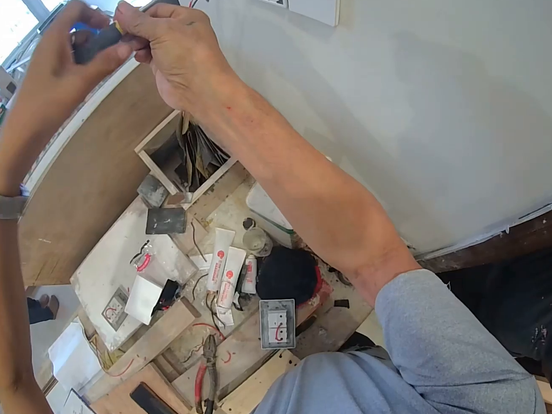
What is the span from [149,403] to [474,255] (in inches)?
34.32

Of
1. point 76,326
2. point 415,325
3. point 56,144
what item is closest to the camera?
point 415,325

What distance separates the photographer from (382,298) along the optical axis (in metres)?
0.24

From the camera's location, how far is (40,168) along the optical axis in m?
0.45

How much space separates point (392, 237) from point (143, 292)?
59.0 cm

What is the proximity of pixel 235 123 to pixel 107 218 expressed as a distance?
0.71 meters

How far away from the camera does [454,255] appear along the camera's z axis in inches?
19.48

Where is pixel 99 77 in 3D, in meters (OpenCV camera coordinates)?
(-0.152, -0.114, 0.167)

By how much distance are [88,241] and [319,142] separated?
76.7 cm

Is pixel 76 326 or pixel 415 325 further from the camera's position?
pixel 76 326

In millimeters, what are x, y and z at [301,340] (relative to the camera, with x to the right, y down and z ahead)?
(69, 339, 594)

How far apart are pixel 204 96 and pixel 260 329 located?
51.9cm

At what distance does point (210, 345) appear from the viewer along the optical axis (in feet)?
1.78

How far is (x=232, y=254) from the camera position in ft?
2.15

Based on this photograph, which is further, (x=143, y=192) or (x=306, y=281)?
(x=143, y=192)

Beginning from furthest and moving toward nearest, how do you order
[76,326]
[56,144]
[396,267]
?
[76,326], [56,144], [396,267]

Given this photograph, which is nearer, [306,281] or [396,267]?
[396,267]

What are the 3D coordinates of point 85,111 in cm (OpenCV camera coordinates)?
(-45.9, -23.4, 47.4)

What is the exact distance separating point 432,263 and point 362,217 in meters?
0.53

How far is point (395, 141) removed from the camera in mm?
407

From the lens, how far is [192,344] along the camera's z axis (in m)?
0.61

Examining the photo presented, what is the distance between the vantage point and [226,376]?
0.54m

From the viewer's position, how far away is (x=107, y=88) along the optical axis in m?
0.49
